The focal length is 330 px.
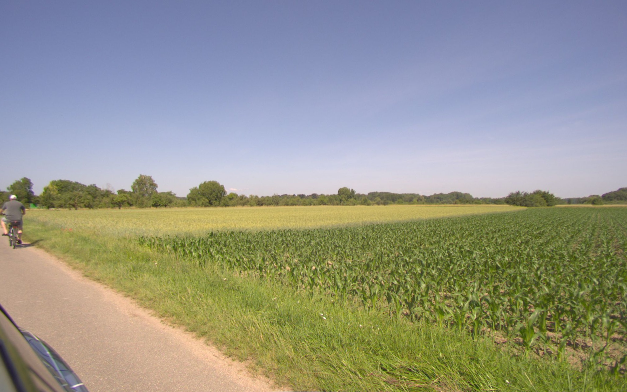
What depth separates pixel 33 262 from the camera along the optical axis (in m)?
8.38

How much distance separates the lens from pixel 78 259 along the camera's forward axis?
8191 millimetres

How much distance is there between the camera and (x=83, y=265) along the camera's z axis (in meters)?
7.52

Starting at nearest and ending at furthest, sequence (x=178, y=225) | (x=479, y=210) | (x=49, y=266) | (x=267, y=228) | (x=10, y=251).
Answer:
(x=49, y=266) → (x=10, y=251) → (x=178, y=225) → (x=267, y=228) → (x=479, y=210)

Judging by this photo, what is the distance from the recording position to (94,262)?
778 cm

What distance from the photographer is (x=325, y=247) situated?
1363cm

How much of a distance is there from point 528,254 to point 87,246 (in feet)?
47.0

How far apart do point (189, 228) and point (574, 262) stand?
57.0ft

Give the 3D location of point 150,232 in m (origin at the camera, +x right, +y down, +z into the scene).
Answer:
(-8.59, 2.00, 17.73)

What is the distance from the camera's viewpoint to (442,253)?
36.4ft

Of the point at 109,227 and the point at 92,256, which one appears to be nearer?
the point at 92,256

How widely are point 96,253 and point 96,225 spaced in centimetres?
1197

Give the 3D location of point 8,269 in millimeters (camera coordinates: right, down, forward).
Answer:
(-6808, 1648, 7378)

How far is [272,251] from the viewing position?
1440 cm

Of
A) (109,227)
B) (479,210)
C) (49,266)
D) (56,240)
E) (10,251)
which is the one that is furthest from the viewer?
(479,210)

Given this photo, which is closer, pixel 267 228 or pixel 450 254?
pixel 450 254

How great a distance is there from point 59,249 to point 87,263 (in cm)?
312

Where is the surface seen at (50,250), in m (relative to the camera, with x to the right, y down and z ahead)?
(-8.13, 1.70, 10.27)

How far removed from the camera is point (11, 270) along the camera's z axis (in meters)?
7.13

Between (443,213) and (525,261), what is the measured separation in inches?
1862

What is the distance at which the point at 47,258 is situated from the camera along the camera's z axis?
9.07 m

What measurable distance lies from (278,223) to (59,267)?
688 inches

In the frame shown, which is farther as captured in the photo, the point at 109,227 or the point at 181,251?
the point at 109,227
